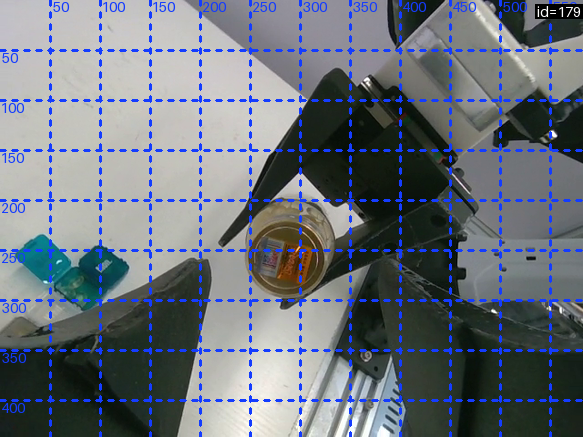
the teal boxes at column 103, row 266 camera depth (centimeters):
33.9
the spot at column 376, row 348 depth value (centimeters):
44.4
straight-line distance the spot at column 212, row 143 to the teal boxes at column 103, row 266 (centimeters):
22.8
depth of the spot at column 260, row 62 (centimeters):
62.3
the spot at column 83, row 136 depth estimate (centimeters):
41.5
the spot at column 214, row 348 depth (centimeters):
37.2
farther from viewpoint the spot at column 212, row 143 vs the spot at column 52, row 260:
spot at column 212, row 143
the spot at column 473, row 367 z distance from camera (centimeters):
6.8
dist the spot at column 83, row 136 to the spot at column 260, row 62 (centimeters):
33.3
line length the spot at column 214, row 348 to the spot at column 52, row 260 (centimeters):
17.5
